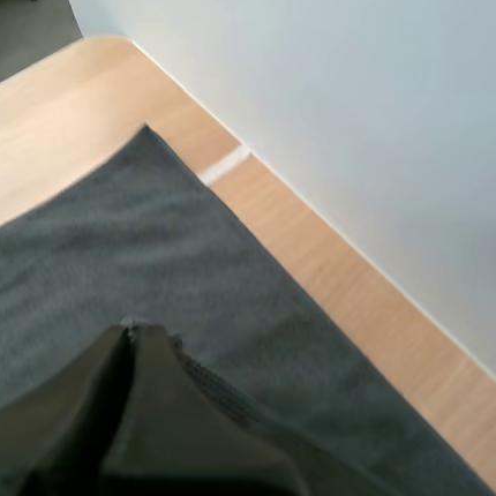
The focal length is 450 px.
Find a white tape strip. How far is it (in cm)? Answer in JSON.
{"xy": [242, 152], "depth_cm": 35.2}
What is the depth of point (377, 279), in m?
0.291
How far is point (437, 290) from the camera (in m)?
0.253
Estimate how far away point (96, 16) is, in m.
0.483
